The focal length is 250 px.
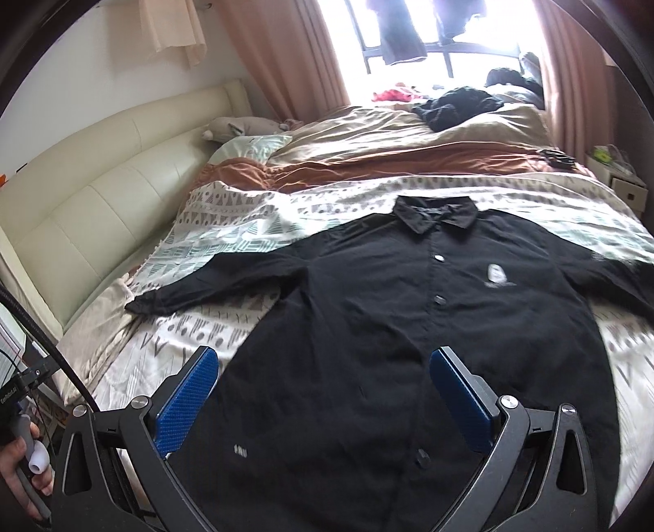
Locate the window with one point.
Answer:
(430, 24)

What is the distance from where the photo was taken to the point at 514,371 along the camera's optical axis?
221 millimetres

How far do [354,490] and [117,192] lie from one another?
1.156 meters

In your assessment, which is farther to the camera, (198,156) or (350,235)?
(198,156)

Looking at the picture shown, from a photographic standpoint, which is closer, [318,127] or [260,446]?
[260,446]

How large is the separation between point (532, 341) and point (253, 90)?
1981 mm

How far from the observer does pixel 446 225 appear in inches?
19.67

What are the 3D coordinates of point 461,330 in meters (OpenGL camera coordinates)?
(0.167, -0.078, -0.288)

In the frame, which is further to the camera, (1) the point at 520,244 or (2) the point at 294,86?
(2) the point at 294,86

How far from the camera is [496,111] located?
0.882 m

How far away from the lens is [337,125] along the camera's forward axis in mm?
1249

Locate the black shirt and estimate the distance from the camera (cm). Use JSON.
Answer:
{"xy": [389, 327], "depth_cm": 32.3}

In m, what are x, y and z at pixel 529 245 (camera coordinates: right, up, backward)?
(0.371, 0.042, -0.375)

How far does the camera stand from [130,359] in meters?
0.369

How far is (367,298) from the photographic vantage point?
1.262 ft

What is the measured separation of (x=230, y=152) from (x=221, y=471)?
49.70 inches

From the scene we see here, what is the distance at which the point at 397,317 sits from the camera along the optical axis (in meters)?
0.336

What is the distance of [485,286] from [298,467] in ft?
1.114

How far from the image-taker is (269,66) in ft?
4.343
